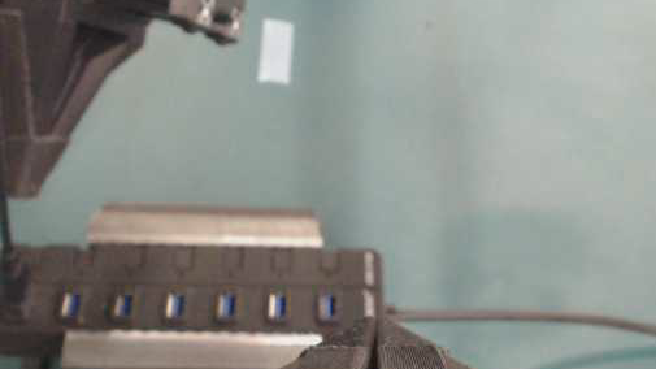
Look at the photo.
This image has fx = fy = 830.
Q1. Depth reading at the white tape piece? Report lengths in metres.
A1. 0.521

